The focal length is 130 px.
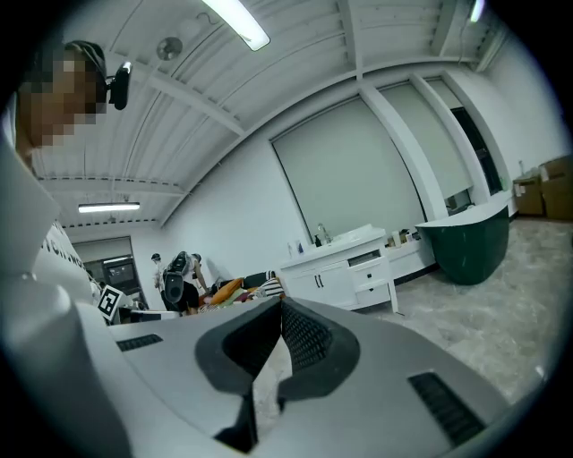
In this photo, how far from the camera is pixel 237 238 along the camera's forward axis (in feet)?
7.055

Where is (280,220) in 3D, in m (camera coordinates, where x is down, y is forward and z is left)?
(-0.135, 1.829, 0.060)

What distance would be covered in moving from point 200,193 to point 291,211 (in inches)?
81.06

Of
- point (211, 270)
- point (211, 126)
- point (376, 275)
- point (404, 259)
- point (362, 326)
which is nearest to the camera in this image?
point (362, 326)

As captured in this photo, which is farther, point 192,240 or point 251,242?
point 192,240

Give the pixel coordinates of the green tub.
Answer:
(470, 237)

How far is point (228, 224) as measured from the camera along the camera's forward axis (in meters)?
2.213

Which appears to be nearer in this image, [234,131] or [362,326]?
[362,326]

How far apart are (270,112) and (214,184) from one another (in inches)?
62.32

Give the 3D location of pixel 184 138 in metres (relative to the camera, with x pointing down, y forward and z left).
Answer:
(-1.394, 1.524, 1.509)

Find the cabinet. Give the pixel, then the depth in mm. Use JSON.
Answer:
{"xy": [337, 274], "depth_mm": 1138}

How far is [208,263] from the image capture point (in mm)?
2534

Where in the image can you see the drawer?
(367,258)

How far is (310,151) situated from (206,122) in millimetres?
1564

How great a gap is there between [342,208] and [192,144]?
2480 mm

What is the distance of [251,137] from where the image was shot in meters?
1.931

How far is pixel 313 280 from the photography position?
1.225 meters

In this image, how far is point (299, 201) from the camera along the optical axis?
74.54 inches

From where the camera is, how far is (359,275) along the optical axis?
0.920m

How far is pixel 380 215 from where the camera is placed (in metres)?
1.510
